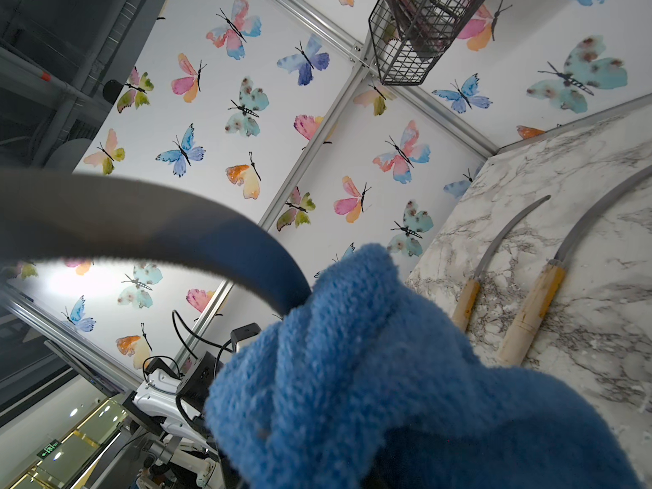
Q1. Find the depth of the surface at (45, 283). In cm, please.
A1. 73.5 cm

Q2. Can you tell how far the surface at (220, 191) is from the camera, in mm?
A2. 781 mm

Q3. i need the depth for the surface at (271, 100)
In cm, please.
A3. 76.0 cm

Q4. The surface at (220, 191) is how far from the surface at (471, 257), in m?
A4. 0.636 m

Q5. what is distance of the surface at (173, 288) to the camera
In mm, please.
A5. 784 mm

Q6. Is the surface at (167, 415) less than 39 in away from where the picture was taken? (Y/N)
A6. Y

